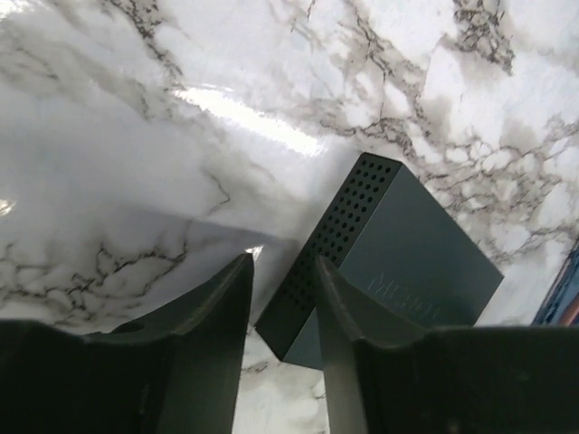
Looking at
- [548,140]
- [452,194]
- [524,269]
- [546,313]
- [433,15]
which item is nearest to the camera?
[433,15]

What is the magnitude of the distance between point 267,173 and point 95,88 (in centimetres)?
6.6

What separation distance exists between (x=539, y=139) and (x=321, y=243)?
0.692 feet

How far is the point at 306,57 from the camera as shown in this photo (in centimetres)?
13.5

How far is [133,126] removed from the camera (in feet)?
0.364

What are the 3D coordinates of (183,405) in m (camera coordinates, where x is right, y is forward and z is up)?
(-0.022, 0.070, -0.037)

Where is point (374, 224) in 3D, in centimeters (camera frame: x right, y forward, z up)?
(3.5, 15.1, -0.1)

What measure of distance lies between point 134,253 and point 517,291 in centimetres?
35.3

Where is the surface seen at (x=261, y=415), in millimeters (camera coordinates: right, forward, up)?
(-17, 195, -107)

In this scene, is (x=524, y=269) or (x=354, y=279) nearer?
(x=354, y=279)

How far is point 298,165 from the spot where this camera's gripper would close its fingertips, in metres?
0.044

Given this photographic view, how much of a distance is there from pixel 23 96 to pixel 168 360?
0.083 m

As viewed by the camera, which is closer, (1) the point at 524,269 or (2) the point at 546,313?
(1) the point at 524,269

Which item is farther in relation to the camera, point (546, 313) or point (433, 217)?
point (546, 313)

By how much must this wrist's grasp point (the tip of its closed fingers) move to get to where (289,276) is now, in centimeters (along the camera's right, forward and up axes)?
(0.5, 1.5, -0.7)

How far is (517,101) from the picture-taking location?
0.227 meters

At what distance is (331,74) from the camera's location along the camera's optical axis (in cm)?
14.4

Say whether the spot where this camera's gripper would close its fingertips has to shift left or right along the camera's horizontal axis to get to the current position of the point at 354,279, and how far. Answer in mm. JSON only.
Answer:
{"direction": "right", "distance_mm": 34}

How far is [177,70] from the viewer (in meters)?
0.113

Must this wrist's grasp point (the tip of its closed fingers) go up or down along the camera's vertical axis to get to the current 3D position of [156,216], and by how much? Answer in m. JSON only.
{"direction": "up", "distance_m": 0.020}

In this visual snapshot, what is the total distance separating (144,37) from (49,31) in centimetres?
2.4

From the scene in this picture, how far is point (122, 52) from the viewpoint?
0.103 meters

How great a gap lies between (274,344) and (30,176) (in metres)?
0.110

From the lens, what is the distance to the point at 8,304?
109mm

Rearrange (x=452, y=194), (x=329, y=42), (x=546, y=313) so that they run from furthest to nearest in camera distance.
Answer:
(x=546, y=313) > (x=452, y=194) > (x=329, y=42)

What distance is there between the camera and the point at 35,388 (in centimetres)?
3.5

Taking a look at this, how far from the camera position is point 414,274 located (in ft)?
0.593
